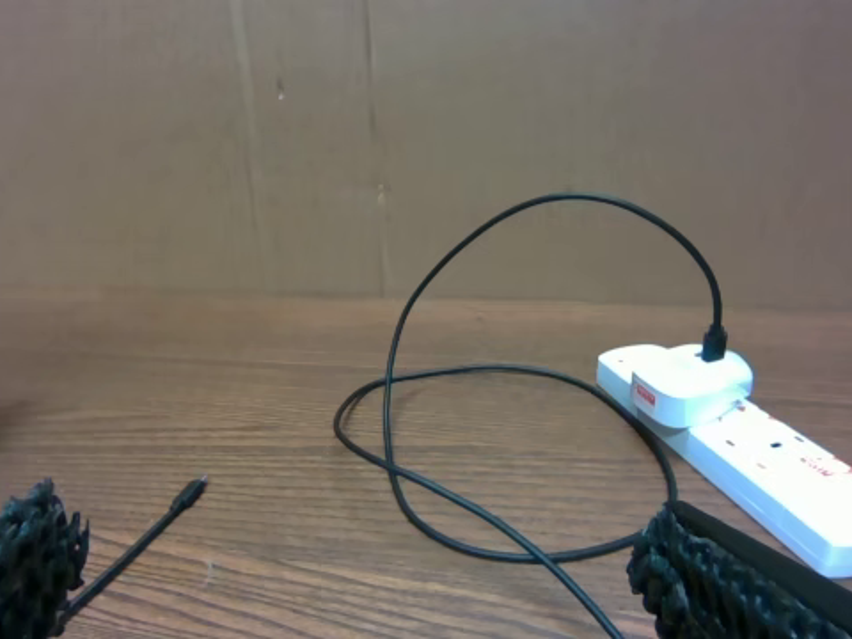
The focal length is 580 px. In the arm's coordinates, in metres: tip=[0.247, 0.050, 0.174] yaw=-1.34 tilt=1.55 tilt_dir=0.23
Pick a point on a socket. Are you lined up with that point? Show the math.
Socket: at (771, 451)
Spot straight below the gripper: below the image
Offset right in the image ≈ 0.221 m
Offset up in the image ≈ 0.201 m
Image right, in the arm's axes = (cos(yaw), sin(yaw)) = (cos(-1.34), sin(-1.34)) = (0.229, -0.973)
Image up, in the arm's axes = (-sin(yaw), cos(yaw)) = (0.973, 0.229)
Move = offset right × image right + offset up × image up = 0.221 × (0.229, -0.973) + 0.201 × (0.973, 0.229) = (0.246, -0.169) m
New position = tip + move = (0.247, 0.050) + (0.246, -0.169) = (0.493, -0.119) m
Length of the move = √(0.246² + (-0.169)²) = 0.298 m
Lined up (within 0.02 m)? 0.298 ≥ 0.02, so no
